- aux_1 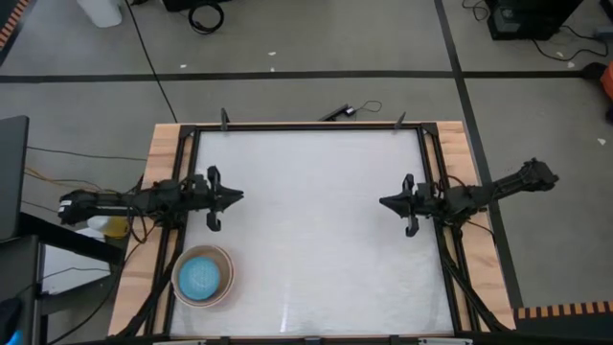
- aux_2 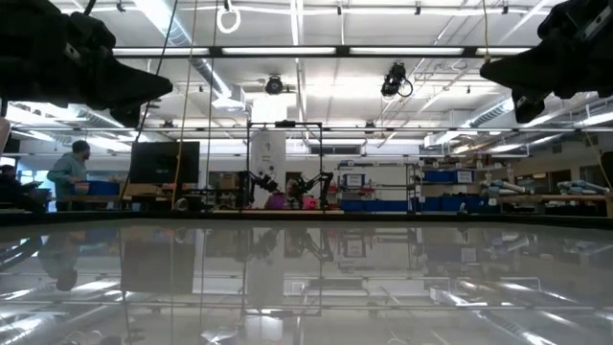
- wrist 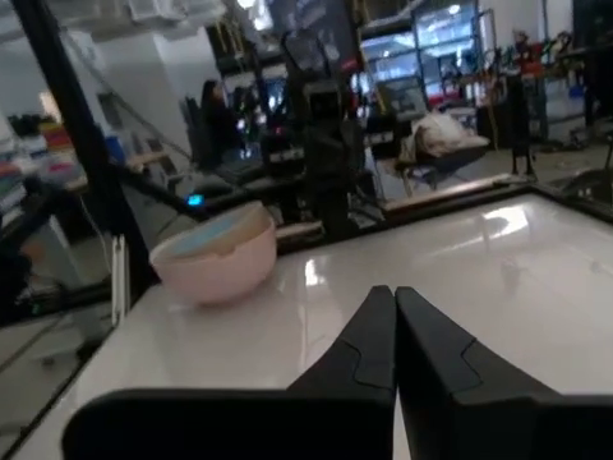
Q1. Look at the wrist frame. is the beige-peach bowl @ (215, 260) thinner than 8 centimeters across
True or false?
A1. false

